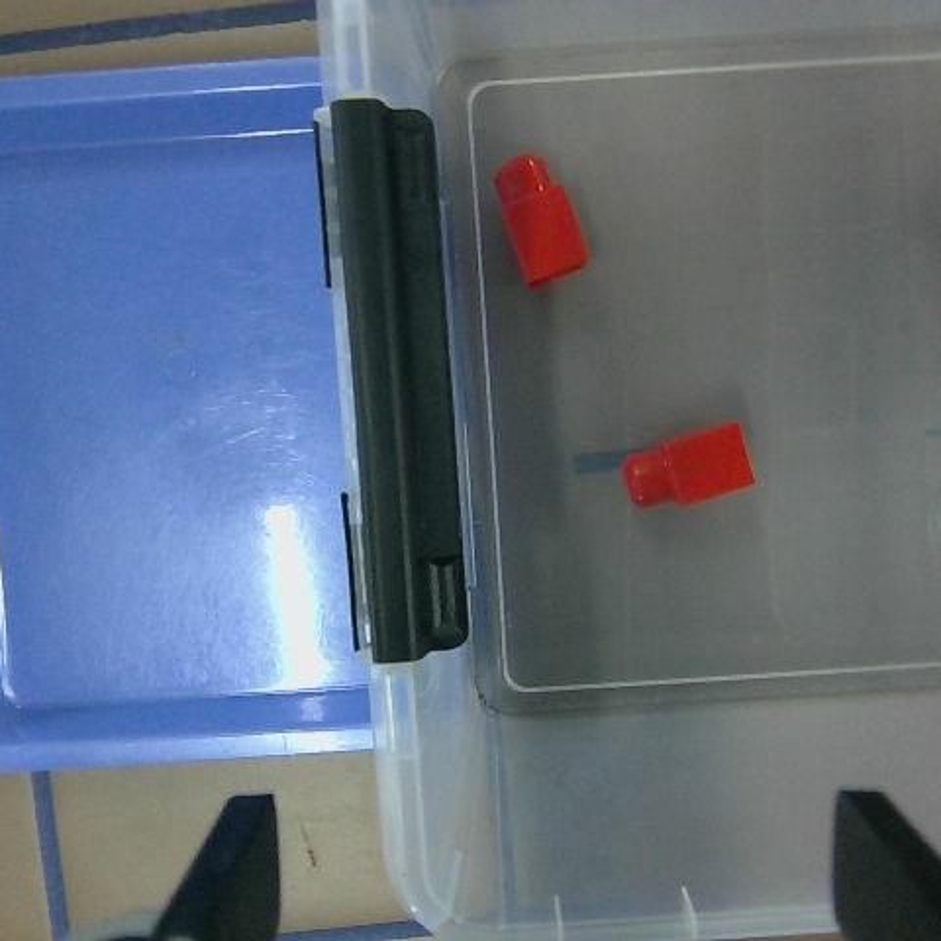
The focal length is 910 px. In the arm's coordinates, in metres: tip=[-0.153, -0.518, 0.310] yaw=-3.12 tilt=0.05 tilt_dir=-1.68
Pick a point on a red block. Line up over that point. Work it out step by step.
Red block: at (702, 465)
Spot straight below the gripper: (513, 552)
Offset right in the image ≈ 0.087 m
Offset up in the image ≈ 0.045 m
Image right, in the arm's axes = (cos(yaw), sin(yaw)) = (cos(-3.12), sin(-3.12)) = (-1.000, -0.022)
Image up, in the arm's axes = (-sin(yaw), cos(yaw)) = (0.022, -1.000)
Move = offset right × image right + offset up × image up = 0.087 × (-1.000, -0.022) + 0.045 × (0.022, -1.000) = (-0.086, -0.047) m
Goal = tip + move = (-0.153, -0.518) + (-0.086, -0.047) = (-0.239, -0.565) m
Distance to move = √((-0.086)² + (-0.047)²) = 0.098 m
Lined up to begin with (within 0.02 m)? 0.098 ≥ 0.02, so no
